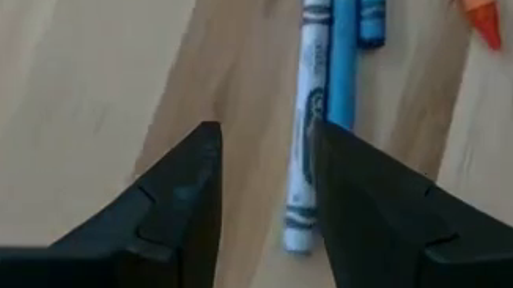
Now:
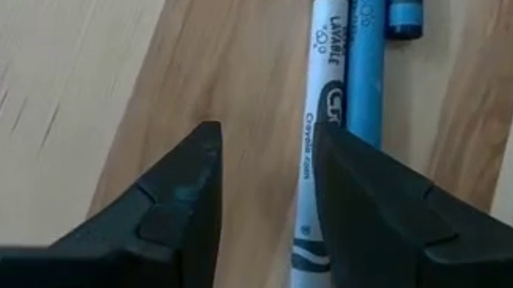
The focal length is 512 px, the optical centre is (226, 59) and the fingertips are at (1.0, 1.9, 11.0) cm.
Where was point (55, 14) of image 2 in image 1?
[103, 32]
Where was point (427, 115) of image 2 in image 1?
[389, 106]
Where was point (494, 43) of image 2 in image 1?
[440, 49]
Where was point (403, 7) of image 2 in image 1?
[370, 22]
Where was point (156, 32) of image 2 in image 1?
[182, 45]
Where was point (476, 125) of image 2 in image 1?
[426, 113]
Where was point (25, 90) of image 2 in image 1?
[80, 92]
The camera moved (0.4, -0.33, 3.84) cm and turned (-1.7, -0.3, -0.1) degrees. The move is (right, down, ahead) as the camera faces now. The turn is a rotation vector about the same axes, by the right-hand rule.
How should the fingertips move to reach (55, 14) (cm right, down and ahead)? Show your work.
Match in image 1: (103, 32)
Lens distortion: small
Corrected for the turn = (103, 32) rotated by (1.7, 0.3, 0.1) degrees = (106, 17)
Shift in x = 106 - 55 = 51 px
Pixels from centre = 106 - 226 = -120 px
Depth = (focal length * move right - pixels from centre * move ahead) / shift = (512 * 0.4 - (-120) * 3.84) / 51 = (204.8 - (-460.8)) / 51 = 665.6 / 51 = 13.1 cm
Right of the camera = (x - centre x) * depth / focal length = (55 - 226) * 13.1 / 512 = -4.4 cm
Down from the camera = (y - centre y) * depth / focal length = (14 - 59) * 13.1 / 512 = -1.2 cm
Offset = (right, down, depth) - fingertips = (-4.4, -1.2, 13.1) - (1.0, 1.9, 11.0) = (-5.4, -3.1, 2.1) cm
Is that point where the fingertips would close? no
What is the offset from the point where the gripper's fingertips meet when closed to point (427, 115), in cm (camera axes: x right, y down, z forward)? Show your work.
Match in image 1: (389, 106)
Lens distortion: small
Corrected for the turn = (389, 106) rotated by (1.7, 0.3, 0.1) degrees = (392, 91)
Shift in x = 392 - 427 = -35 px
Pixels from centre = 392 - 226 = 166 px
Depth = (focal length * move right - pixels from centre * move ahead) / shift = (512 * 0.4 - 166 * 3.84) / (-35) = (204.8 - 637.44) / (-35) = -432.64 / (-35) = 12.4 cm
Right of the camera = (x - centre x) * depth / focal length = (427 - 226) * 12.4 / 512 = 4.9 cm
Down from the camera = (y - centre y) * depth / focal length = (115 - 59) * 12.4 / 512 = 1.4 cm
Offset = (right, down, depth) - fingertips = (4.9, 1.4, 12.4) - (1.0, 1.9, 11.0) = (3.9, -0.5, 1.4) cm
Is that point where the fingertips would close? maybe
